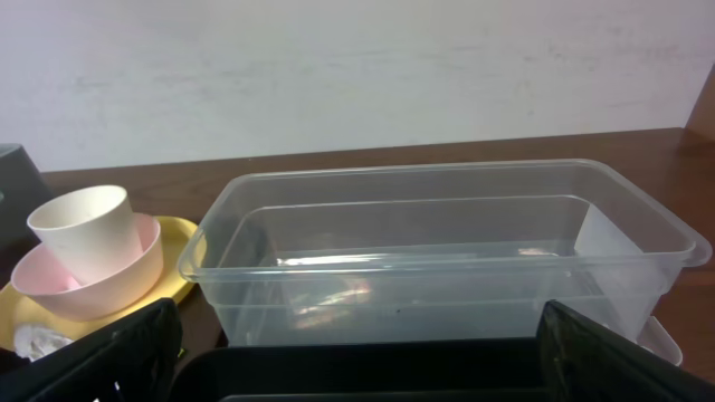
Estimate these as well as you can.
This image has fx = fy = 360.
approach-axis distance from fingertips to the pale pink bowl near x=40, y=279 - 18.3 cm.
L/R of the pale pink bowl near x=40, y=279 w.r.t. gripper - Left.
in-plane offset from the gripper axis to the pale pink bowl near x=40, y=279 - 27.6 cm left, 12.4 cm down.
